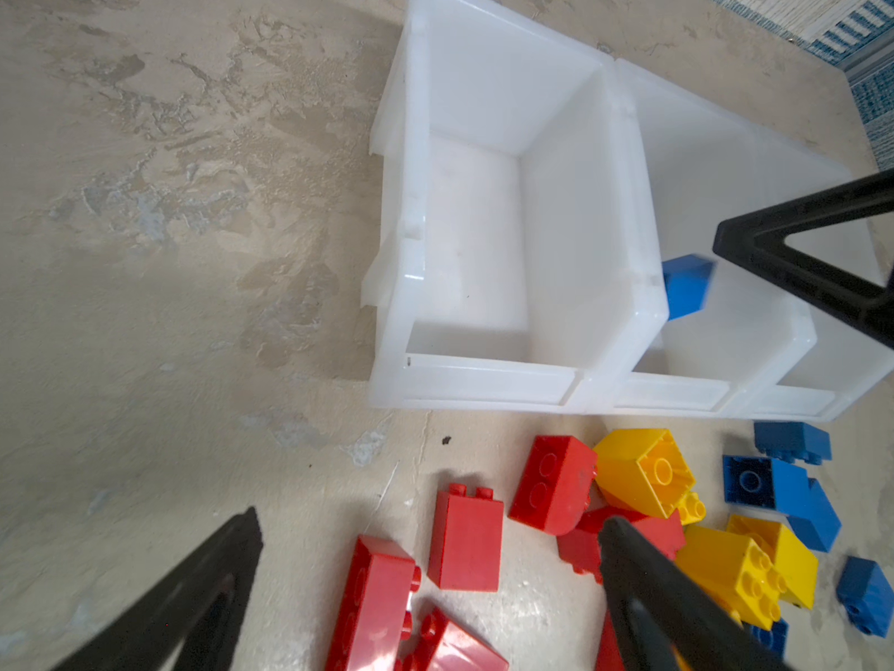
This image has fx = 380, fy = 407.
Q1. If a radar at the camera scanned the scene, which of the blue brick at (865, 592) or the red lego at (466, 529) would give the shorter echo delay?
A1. the red lego

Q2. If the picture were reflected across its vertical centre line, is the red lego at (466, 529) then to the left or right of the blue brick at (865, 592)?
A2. right

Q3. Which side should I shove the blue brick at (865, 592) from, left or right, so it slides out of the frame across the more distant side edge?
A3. right

